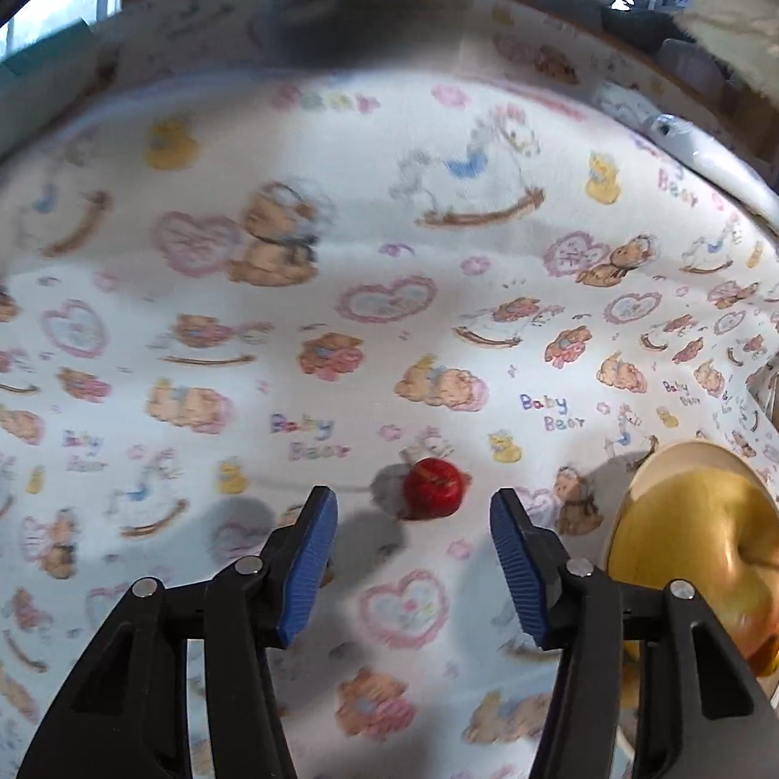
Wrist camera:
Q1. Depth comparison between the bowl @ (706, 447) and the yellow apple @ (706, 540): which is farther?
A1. The bowl.

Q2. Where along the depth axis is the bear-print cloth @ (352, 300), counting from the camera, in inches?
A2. 5.0 in.

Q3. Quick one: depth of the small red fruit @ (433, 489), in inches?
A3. 5.7 in.

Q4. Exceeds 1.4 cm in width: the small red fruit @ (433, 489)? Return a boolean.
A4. True

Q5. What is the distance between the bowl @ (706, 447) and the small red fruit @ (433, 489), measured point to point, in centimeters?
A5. 17.2 cm.

